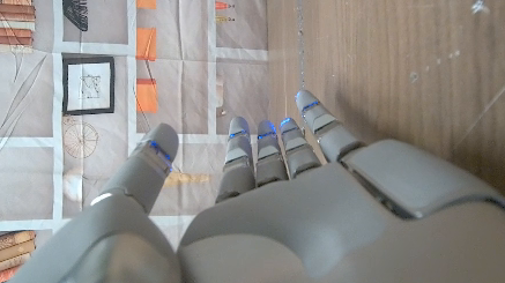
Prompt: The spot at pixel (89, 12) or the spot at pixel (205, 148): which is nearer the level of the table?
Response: spot at pixel (205, 148)

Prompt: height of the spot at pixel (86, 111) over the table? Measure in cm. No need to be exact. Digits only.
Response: 37

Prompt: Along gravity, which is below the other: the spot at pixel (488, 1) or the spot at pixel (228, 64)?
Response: spot at pixel (488, 1)

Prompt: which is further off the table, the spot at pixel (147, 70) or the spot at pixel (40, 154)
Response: spot at pixel (40, 154)

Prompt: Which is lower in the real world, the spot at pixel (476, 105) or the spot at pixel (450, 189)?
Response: spot at pixel (476, 105)

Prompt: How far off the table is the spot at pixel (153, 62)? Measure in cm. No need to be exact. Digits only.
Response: 24

